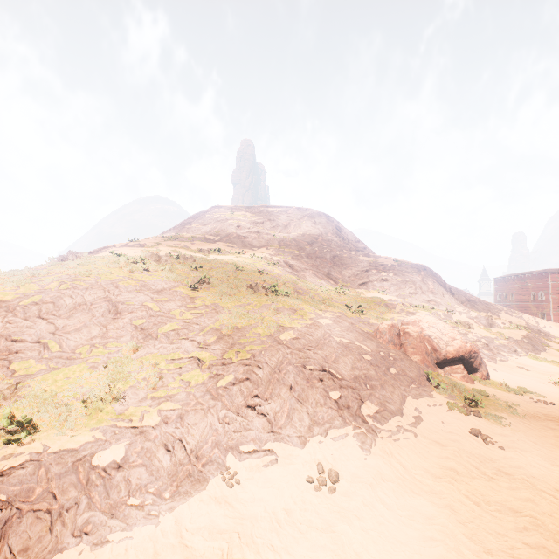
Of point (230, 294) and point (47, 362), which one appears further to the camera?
point (230, 294)

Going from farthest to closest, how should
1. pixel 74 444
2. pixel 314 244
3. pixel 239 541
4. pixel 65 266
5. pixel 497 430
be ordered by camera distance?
1. pixel 314 244
2. pixel 65 266
3. pixel 497 430
4. pixel 74 444
5. pixel 239 541

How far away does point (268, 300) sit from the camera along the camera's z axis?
42.6ft

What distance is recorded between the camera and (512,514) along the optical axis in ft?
18.4

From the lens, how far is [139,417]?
630cm

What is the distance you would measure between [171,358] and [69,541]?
4424mm

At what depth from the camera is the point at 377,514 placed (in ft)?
17.6

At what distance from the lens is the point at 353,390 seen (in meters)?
8.94

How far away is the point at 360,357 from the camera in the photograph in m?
10.8

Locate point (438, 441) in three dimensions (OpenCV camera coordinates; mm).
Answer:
(4469, 4542, 7836)

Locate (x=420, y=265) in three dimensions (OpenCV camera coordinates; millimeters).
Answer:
(20046, -1924, 39719)

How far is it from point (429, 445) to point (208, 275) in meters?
12.2

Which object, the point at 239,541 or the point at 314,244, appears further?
the point at 314,244

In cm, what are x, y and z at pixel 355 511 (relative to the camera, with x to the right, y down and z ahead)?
(148, 448, 540)

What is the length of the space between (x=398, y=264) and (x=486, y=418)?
30466 mm

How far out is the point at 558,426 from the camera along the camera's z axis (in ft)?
31.7

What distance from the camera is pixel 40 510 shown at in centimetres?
446

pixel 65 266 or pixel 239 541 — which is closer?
pixel 239 541

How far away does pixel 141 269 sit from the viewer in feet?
43.4

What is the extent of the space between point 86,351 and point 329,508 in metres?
7.51

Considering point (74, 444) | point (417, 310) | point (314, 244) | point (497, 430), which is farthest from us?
point (314, 244)

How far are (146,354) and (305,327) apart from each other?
232 inches

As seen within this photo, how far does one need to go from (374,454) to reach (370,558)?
2.58 m
